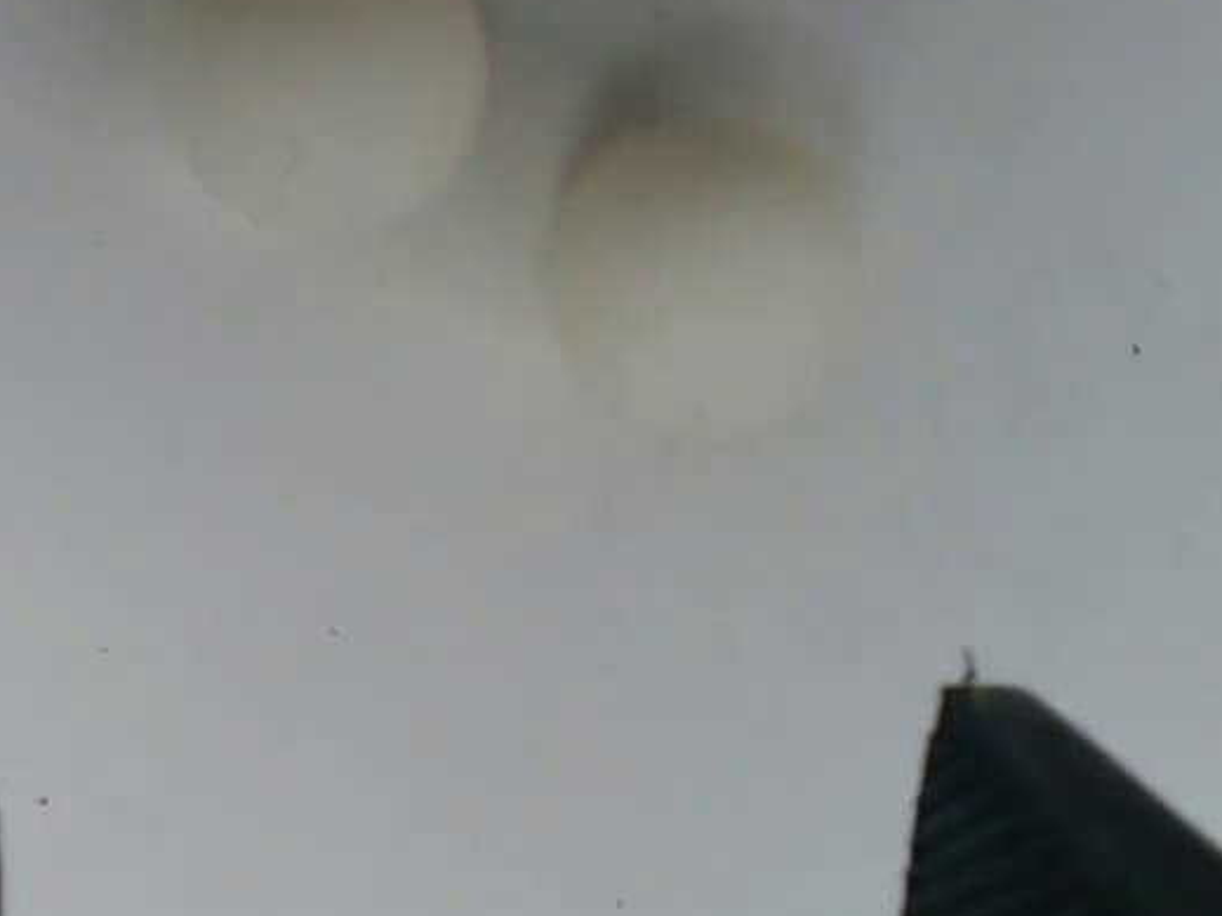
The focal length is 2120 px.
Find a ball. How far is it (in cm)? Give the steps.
Pixel: (330, 20)
Opposite edges: (174, 92), (483, 40)
Span in pixels = √((483 − 174)² + (92 − 40)²) = 313 px
Physical span ≈ 3.6 cm
Distance from the camera = focal length × physical span / span in pixels = 2120 × 3.6 / 313 = 24.4 cm
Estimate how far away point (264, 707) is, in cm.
27.7
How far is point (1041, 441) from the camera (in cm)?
30.1
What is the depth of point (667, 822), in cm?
29.1
